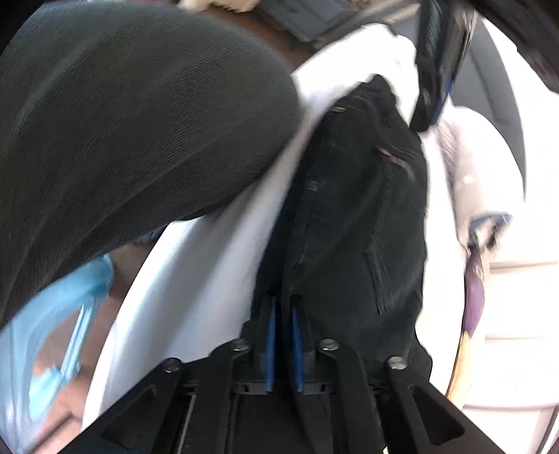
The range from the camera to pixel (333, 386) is 59 mm.
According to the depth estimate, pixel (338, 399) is 49 mm from the camera.
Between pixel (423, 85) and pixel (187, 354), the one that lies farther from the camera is pixel (423, 85).
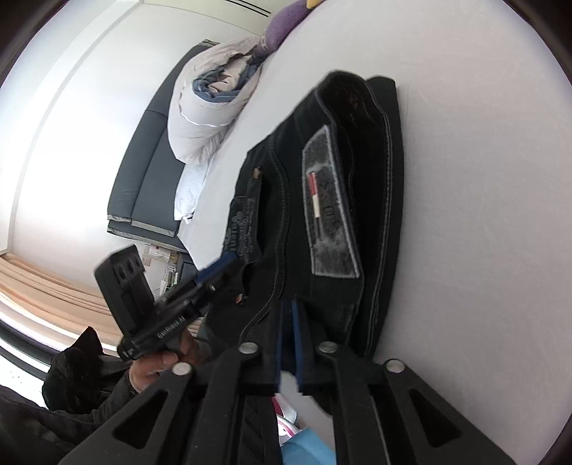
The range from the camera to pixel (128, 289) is 225 mm.
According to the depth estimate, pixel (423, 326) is 99 mm from the camera.
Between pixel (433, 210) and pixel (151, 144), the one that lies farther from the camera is pixel (151, 144).
